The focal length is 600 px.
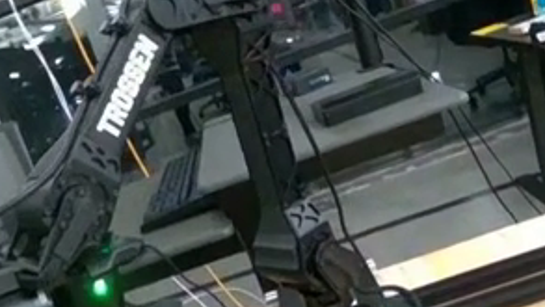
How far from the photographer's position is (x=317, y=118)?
1.147 metres

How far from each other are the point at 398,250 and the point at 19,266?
2.459m

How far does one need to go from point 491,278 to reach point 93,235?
469mm

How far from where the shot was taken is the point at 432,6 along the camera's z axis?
3546 millimetres

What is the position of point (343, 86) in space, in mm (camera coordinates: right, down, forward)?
(142, -134, 1274)

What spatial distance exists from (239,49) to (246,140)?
0.297 feet

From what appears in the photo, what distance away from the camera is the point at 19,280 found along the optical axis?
398mm

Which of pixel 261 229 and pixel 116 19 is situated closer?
pixel 116 19

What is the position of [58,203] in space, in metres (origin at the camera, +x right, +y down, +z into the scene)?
(-0.154, 0.036, 0.423)

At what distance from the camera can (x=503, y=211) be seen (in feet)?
9.020

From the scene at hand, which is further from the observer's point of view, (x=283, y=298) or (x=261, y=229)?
(x=283, y=298)

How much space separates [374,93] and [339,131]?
10.8 centimetres

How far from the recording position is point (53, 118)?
12.072 feet

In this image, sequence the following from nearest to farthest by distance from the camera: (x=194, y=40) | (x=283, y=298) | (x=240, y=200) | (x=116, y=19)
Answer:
(x=116, y=19)
(x=194, y=40)
(x=283, y=298)
(x=240, y=200)

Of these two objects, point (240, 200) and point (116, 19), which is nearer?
point (116, 19)

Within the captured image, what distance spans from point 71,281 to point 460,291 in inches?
17.69

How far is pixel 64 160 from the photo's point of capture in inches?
16.99

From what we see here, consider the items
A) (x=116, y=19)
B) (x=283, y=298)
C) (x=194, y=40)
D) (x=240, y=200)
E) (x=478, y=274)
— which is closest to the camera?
(x=116, y=19)

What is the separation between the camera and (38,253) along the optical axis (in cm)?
42.1

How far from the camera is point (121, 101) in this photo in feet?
1.537

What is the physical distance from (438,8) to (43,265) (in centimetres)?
344.9

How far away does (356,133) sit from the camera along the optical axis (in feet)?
3.347

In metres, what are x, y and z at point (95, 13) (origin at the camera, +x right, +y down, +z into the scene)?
(-1.057, -0.826, 3.626)
